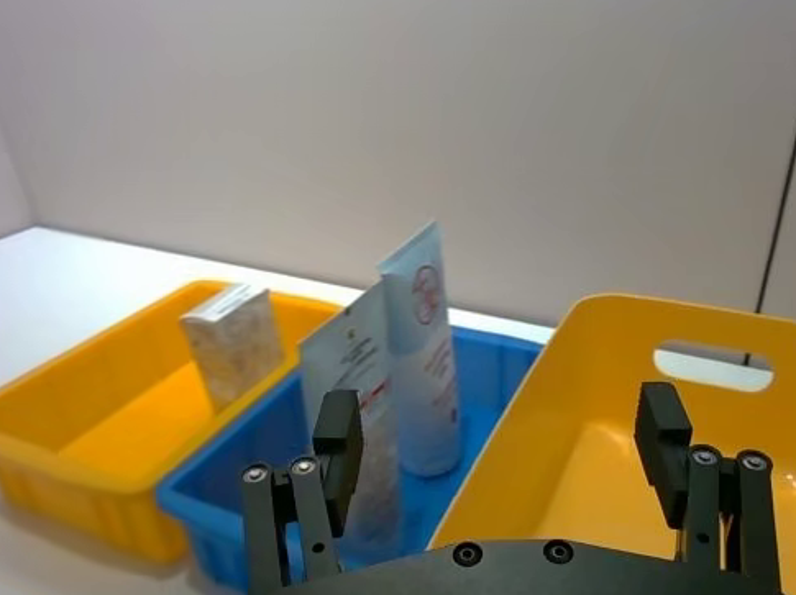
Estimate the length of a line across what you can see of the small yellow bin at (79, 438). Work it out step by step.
True size ≈ 22.3 cm
Edges: (47, 516), (196, 282)
Size in pixels = √((196 - 47)² + (516 - 282)²) = 277 px
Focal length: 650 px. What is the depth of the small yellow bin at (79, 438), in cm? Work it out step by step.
Distance = focal length × true size / size in pixels = 650 × 22.3 / 277 = 52.3 cm
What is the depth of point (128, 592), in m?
0.393
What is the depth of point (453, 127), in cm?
55.6
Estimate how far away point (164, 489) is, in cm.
36.4
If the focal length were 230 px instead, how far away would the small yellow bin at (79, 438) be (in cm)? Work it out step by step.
Distance = focal length × true size / size in pixels = 230 × 22.3 / 277 = 18.5 cm
